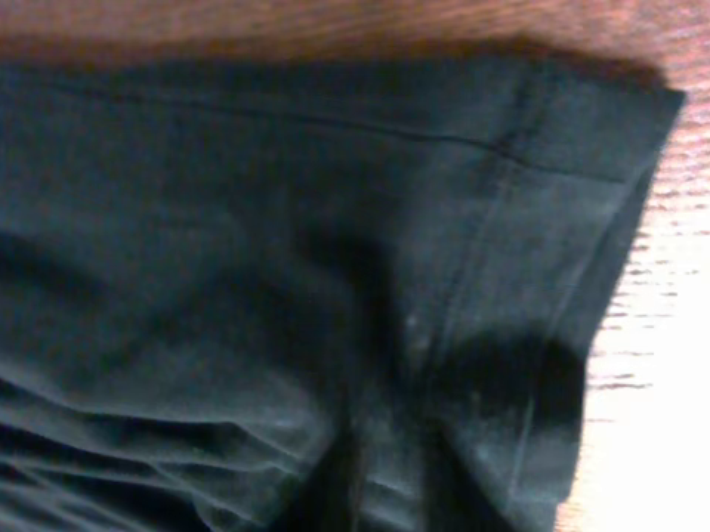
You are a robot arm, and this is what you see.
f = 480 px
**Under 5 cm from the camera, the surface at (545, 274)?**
no

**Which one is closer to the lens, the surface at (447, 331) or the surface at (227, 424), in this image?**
The surface at (447, 331), I think.

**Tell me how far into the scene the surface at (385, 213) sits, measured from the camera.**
Maybe 10.1 cm.

